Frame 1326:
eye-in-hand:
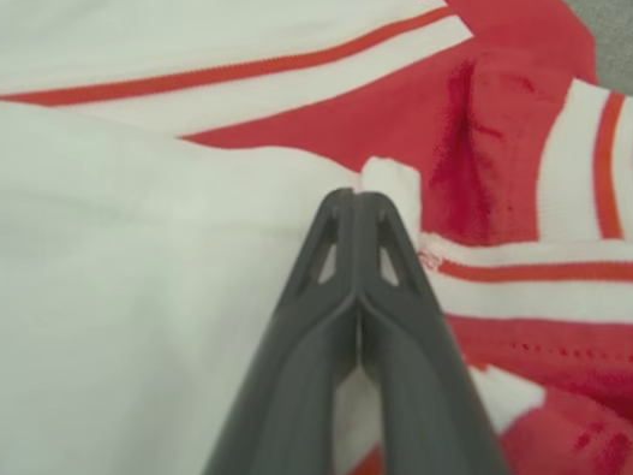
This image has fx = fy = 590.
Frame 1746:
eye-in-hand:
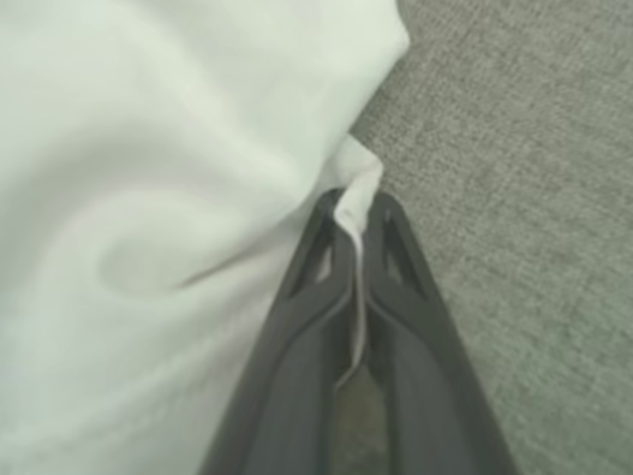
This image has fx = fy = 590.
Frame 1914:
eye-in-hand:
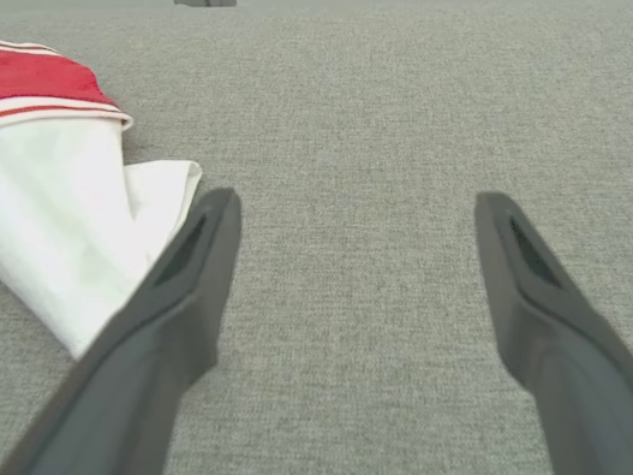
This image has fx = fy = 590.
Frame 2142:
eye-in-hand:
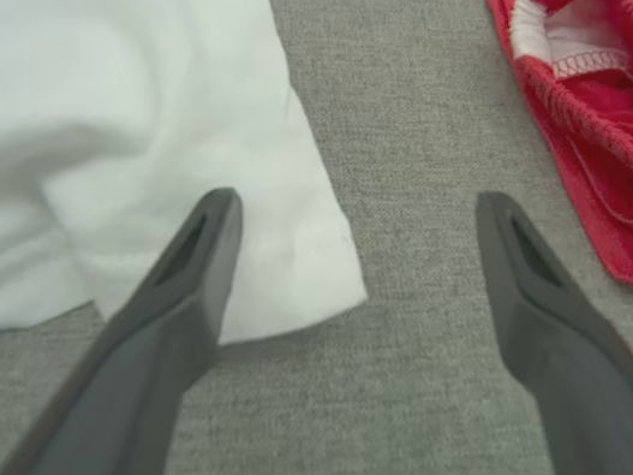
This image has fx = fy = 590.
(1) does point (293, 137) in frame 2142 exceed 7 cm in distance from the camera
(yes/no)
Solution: yes
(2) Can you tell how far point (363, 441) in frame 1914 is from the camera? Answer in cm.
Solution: 16.8 cm
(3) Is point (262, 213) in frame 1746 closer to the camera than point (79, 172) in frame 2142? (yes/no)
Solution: yes
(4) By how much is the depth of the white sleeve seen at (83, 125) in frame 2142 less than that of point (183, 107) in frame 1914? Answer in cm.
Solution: 17.7 cm
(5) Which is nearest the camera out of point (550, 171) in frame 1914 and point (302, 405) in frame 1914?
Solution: point (302, 405) in frame 1914
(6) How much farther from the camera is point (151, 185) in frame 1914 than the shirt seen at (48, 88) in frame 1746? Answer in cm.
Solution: 14.7 cm
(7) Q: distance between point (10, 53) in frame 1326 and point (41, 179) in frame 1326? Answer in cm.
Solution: 3.3 cm
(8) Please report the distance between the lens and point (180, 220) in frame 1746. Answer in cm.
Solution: 8.4 cm
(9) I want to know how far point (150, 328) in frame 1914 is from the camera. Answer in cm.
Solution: 8.1 cm
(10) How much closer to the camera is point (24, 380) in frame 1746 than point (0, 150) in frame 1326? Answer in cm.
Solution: 2.6 cm
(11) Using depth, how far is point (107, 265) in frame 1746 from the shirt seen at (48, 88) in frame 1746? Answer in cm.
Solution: 2.5 cm
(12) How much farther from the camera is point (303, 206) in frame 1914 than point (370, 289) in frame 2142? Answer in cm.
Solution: 8.9 cm
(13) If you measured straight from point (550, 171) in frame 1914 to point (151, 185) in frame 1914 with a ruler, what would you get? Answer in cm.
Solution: 15.8 cm
